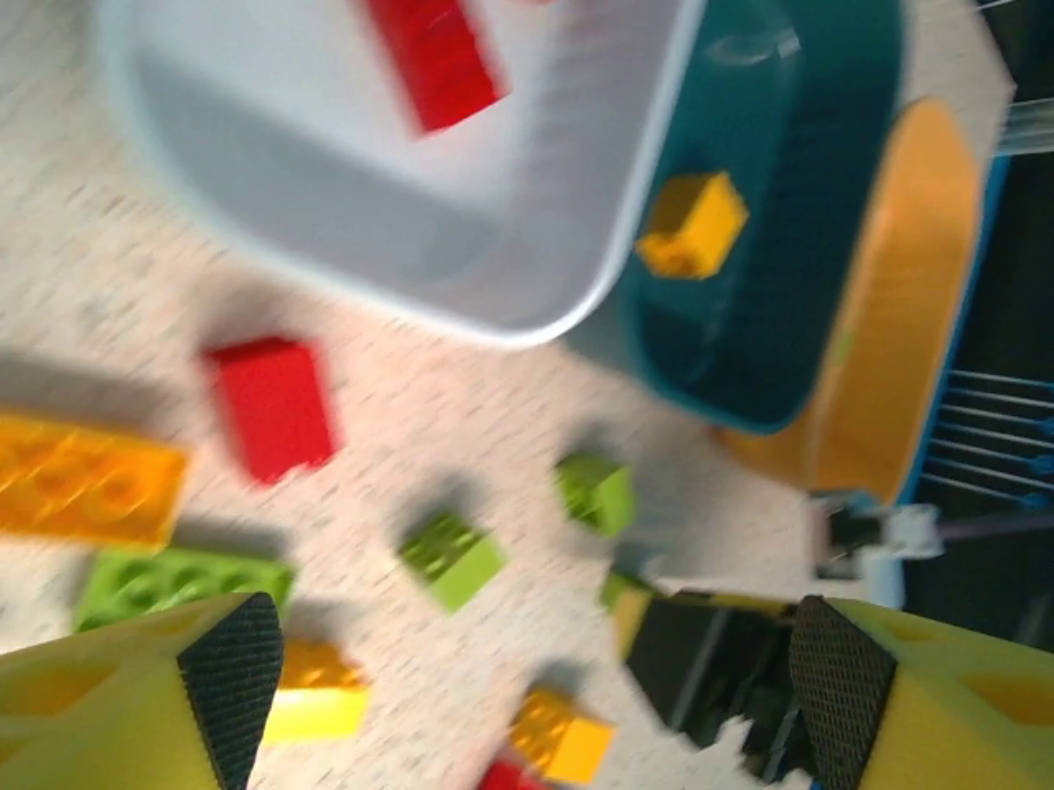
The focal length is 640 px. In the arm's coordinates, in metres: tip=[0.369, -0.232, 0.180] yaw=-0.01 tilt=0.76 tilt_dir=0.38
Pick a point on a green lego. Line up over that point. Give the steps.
Green lego: at (452, 555)
Where the gripper would land: (246, 437)
Gap right in the picture ≈ 0.075 m
Gap up in the picture ≈ -0.063 m
Picture right, in the arm's axes = (cos(yaw), sin(yaw)) = (cos(-0.01), sin(-0.01)) = (1.000, -0.010)
Picture up, in the arm's axes = (-sin(yaw), cos(yaw)) = (0.010, 1.000)
Move = gap right × picture right + gap up × picture up = 0.075 × (1.000, -0.010) + (-0.063) × (0.010, 1.000) = (0.074, -0.064) m
New position = tip + move = (0.369, -0.232) + (0.074, -0.064) = (0.443, -0.296) m
Length of the move = √(0.074² + (-0.064)²) = 0.098 m
Lined up before the move (within 0.02 m)? 0.098 ≥ 0.02, so no
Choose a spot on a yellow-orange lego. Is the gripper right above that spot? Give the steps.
Yellow-orange lego: at (562, 741)
Where the gripper would land: (246, 437)
Gap right in the picture ≈ 0.133 m
Gap up in the picture ≈ -0.180 m
Picture right, in the arm's axes = (cos(yaw), sin(yaw)) = (cos(-0.01), sin(-0.01)) = (1.000, -0.010)
Picture up, in the arm's axes = (-sin(yaw), cos(yaw)) = (0.010, 1.000)
Move = gap right × picture right + gap up × picture up = 0.133 × (1.000, -0.010) + (-0.180) × (0.010, 1.000) = (0.131, -0.181) m
New position = tip + move = (0.369, -0.232) + (0.131, -0.181) = (0.500, -0.413) m
Length of the move = √(0.131² + (-0.181)²) = 0.223 m
Lined up (within 0.02 m)? 0.223 ≥ 0.02, so no
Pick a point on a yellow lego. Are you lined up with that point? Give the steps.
Yellow lego: at (697, 221)
Where the gripper would land: (246, 437)
Gap right in the picture ≈ 0.207 m
Gap up in the picture ≈ 0.069 m
Picture right, in the arm's axes = (cos(yaw), sin(yaw)) = (cos(-0.01), sin(-0.01)) = (1.000, -0.010)
Picture up, in the arm's axes = (-sin(yaw), cos(yaw)) = (0.010, 1.000)
Move = gap right × picture right + gap up × picture up = 0.207 × (1.000, -0.010) + 0.069 × (0.010, 1.000) = (0.208, 0.067) m
New position = tip + move = (0.369, -0.232) + (0.208, 0.067) = (0.577, -0.165) m
Length of the move = √(0.208² + 0.067²) = 0.219 m
Lined up (within 0.02 m)? 0.219 ≥ 0.02, so no
